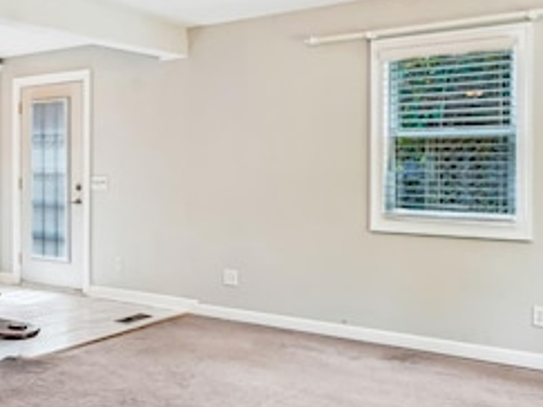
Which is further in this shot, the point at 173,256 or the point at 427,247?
the point at 173,256

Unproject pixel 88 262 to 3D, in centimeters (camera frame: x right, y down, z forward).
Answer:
(-188, 61, 680)

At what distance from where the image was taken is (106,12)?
524 cm

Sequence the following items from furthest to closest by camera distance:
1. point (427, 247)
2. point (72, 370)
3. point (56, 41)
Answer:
point (56, 41)
point (427, 247)
point (72, 370)

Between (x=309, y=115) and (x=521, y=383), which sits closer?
(x=521, y=383)

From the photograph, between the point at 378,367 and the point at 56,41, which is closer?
the point at 378,367

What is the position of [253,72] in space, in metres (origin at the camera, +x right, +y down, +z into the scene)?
(-0.18, -1.11, 5.84)

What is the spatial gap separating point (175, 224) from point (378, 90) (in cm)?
217

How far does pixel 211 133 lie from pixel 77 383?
2.74 metres

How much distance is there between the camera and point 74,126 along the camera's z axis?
6.84 m

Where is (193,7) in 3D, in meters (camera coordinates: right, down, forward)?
(-0.64, -1.57, 5.41)

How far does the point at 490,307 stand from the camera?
5.07 m

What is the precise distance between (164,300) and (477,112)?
311cm

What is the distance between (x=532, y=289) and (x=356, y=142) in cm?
154

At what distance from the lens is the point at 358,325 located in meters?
5.51

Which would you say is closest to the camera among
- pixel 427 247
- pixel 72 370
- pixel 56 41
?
pixel 72 370

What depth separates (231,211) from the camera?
5.99m

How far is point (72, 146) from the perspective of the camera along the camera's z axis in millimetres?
6875

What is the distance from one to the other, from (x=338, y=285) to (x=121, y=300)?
2.20 metres

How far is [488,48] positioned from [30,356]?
3.74m

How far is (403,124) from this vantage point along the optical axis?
528cm

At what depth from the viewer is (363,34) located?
535cm

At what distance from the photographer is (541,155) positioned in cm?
486
